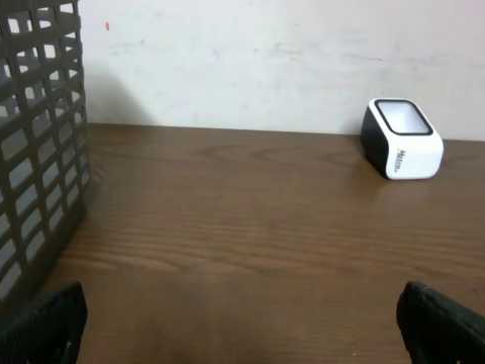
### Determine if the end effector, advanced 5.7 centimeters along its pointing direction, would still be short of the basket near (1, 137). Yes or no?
Yes

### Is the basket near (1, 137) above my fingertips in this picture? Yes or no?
Yes

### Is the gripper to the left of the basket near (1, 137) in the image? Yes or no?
No

